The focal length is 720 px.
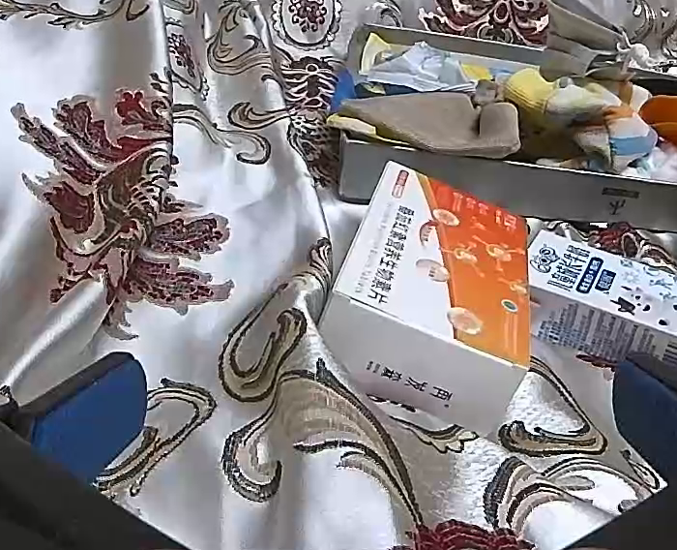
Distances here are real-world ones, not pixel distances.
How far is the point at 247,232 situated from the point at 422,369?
0.390ft

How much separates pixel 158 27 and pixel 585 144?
0.263m

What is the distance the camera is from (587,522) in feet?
0.677

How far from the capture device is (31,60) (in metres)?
0.337

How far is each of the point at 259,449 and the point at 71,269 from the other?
0.335 feet

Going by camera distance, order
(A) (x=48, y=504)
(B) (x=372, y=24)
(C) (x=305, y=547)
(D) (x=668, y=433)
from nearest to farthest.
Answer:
(A) (x=48, y=504), (D) (x=668, y=433), (C) (x=305, y=547), (B) (x=372, y=24)

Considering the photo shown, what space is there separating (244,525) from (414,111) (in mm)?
287

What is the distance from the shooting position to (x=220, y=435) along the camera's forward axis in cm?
21.6

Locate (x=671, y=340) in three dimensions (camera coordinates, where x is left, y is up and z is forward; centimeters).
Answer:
(-15.3, -3.3, 31.0)

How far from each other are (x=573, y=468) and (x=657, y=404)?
0.123 metres

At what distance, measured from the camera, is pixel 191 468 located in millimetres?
208

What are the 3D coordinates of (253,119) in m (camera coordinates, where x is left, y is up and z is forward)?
(0.053, 0.095, 0.439)

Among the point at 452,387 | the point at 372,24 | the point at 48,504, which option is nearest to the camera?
the point at 48,504

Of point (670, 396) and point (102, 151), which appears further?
point (102, 151)

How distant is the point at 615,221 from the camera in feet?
1.359

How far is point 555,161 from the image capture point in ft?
1.463

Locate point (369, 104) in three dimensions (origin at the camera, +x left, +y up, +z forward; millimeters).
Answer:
(-18, 100, 416)

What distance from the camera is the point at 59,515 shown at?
2.80 inches

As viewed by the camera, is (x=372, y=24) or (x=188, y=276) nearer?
(x=188, y=276)

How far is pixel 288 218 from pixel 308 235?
1.8 centimetres

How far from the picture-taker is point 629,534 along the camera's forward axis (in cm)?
6.7

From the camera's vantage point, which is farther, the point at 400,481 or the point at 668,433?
the point at 400,481

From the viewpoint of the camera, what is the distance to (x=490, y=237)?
320 millimetres
